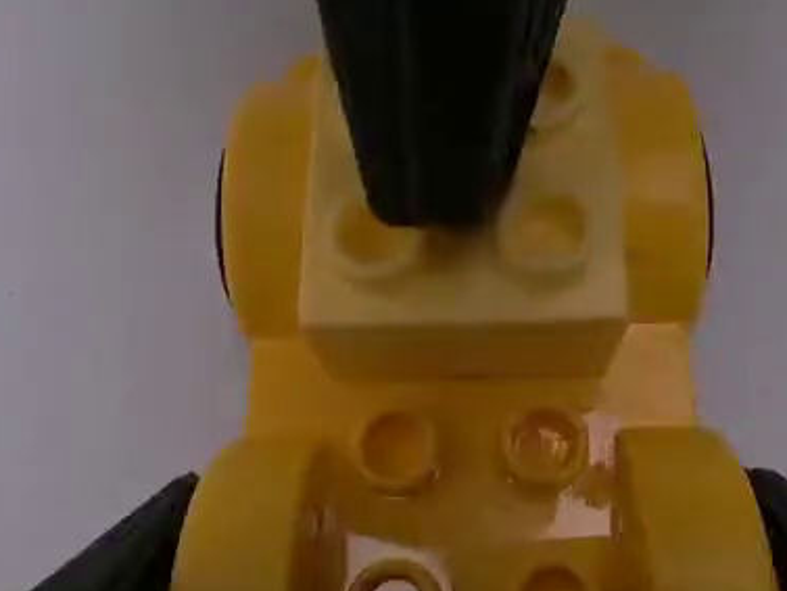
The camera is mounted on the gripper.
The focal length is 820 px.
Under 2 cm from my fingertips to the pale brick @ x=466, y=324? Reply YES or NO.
NO

